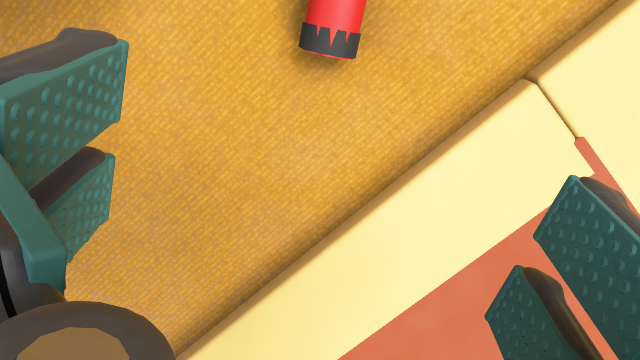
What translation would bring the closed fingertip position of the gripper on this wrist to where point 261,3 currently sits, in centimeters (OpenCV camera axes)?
(-4.0, -11.6, 17.7)

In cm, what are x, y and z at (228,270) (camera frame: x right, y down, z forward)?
(-7.2, 7.1, 37.8)

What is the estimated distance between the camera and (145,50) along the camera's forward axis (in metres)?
0.315

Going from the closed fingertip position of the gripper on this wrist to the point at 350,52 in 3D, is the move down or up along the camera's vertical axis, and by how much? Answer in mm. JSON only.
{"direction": "up", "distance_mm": 80}

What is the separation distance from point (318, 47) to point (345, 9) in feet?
0.085

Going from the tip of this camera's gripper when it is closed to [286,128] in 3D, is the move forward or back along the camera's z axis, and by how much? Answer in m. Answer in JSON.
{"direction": "forward", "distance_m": 0.208}

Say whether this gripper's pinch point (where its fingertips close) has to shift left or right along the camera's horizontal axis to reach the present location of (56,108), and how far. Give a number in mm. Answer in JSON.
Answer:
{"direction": "left", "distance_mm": 50}

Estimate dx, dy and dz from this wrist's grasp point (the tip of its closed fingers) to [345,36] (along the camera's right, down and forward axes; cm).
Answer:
(1.2, -8.8, 15.3)

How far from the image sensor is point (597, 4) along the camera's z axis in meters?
0.312

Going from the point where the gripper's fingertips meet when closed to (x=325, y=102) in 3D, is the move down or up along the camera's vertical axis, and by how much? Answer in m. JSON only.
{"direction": "up", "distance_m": 0.057}

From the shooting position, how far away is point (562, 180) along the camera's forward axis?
0.334 meters

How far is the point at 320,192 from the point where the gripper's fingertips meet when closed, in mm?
227

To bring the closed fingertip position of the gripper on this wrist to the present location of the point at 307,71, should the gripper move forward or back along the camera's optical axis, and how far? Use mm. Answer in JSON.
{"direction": "forward", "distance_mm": 194}

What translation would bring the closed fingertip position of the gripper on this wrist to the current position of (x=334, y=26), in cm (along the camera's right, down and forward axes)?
(0.6, -9.2, 14.9)

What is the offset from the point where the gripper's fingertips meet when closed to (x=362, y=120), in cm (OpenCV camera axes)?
(2.7, -4.6, 20.7)

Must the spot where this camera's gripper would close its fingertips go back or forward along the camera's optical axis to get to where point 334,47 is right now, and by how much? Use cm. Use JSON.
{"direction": "forward", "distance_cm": 15.3}

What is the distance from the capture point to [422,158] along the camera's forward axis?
13.63 inches

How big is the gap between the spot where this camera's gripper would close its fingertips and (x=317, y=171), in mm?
221

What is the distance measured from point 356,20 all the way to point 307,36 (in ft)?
0.099

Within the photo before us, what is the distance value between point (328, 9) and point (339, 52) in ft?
0.081
